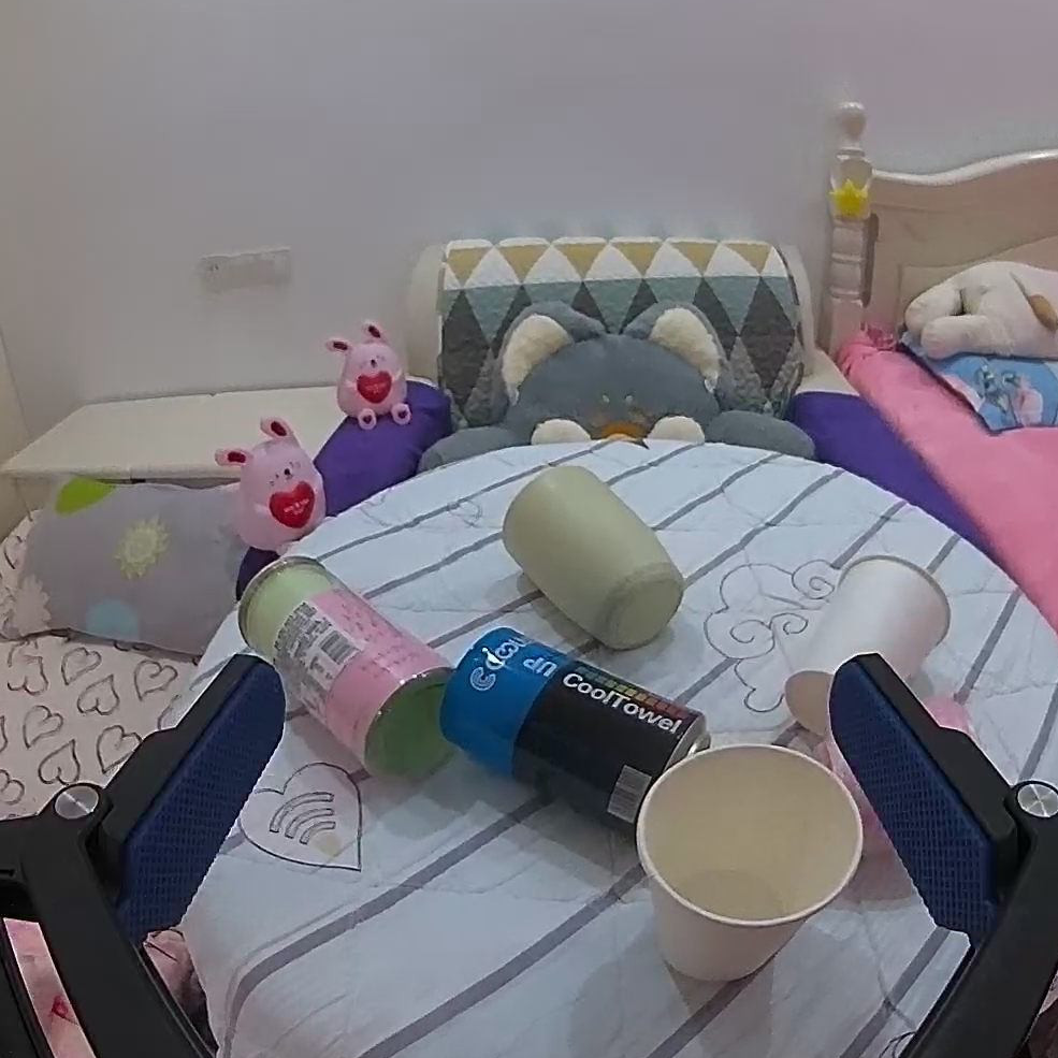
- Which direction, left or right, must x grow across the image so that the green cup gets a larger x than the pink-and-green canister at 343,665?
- right
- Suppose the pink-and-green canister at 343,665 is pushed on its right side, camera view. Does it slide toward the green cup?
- no
